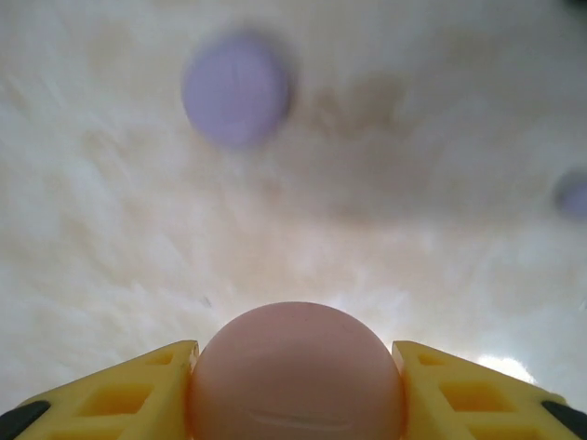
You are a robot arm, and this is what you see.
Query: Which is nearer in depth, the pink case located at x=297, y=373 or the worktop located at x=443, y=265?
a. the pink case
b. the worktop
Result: a
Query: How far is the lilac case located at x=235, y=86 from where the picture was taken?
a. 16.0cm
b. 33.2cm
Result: a
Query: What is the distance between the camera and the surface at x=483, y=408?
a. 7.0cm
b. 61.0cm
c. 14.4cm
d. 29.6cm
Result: a
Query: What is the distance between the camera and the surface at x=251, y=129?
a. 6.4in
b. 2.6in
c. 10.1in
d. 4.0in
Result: a
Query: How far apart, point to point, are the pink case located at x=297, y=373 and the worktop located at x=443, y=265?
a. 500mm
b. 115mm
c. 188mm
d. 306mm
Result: b
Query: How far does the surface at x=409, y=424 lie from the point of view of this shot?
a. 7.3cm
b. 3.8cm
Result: a
